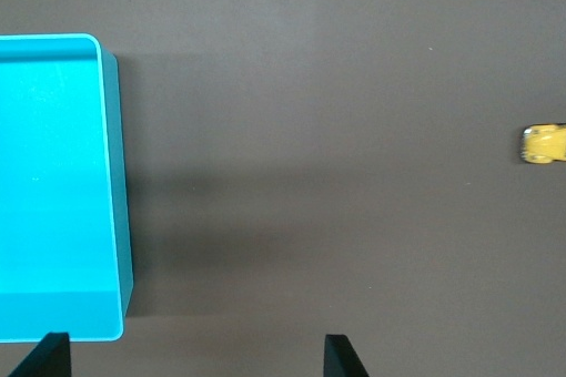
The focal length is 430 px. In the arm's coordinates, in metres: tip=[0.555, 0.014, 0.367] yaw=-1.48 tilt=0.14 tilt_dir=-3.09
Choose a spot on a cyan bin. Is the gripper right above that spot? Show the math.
Cyan bin: at (113, 185)
Going straight down, the gripper lands at: (219, 159)
Offset right in the image ≈ -0.108 m
Offset up in the image ≈ -0.009 m
Image right, in the arm's axes = (cos(yaw), sin(yaw)) = (cos(-1.48), sin(-1.48)) = (0.091, -0.996)
Image up, in the arm's axes = (-sin(yaw), cos(yaw)) = (0.996, 0.091)
Move = offset right * image right + offset up * image up = -0.108 * (0.091, -0.996) + (-0.009) * (0.996, 0.091) = (-0.019, 0.107) m
New position = tip + move = (0.555, 0.014) + (-0.019, 0.107) = (0.536, 0.121) m
Distance to move = sqrt((-0.019)^2 + 0.107^2) = 0.109 m
Lined up (within 0.02 m)? 0.109 >= 0.02, so no
